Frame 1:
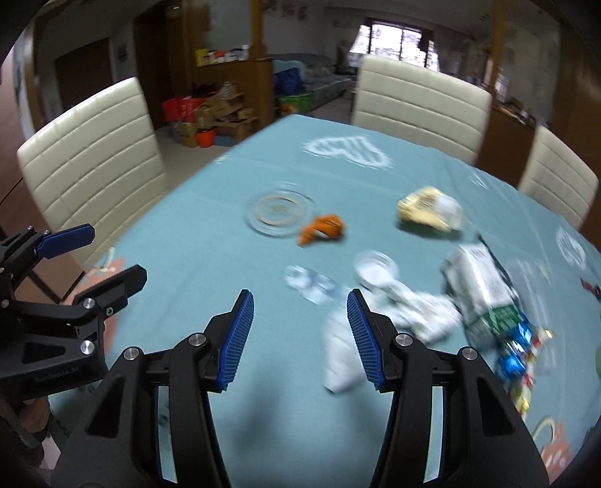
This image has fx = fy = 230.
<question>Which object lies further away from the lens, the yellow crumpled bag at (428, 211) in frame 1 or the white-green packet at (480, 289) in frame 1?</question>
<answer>The yellow crumpled bag</answer>
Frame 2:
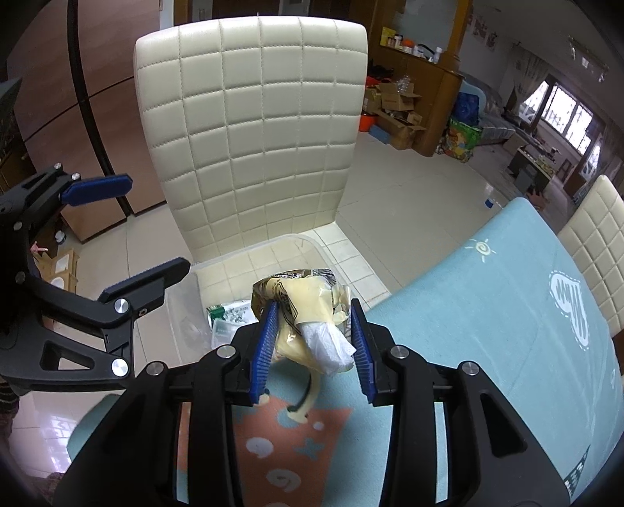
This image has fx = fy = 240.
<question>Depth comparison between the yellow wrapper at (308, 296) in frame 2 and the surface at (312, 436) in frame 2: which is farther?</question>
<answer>The surface at (312, 436) in frame 2</answer>
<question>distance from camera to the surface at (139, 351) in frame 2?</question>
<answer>743 mm</answer>
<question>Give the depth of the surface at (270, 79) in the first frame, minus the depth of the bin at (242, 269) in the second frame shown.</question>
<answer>1421 mm</answer>
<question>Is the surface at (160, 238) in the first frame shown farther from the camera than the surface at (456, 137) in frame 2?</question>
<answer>Nope</answer>
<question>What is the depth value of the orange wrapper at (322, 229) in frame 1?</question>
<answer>244 mm</answer>
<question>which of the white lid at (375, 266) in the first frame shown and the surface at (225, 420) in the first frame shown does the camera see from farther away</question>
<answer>The white lid at (375, 266) in the first frame shown</answer>
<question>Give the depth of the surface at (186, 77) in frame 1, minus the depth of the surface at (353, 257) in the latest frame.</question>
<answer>1242 mm</answer>
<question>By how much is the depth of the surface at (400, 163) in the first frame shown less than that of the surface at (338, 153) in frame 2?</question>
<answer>79 mm</answer>
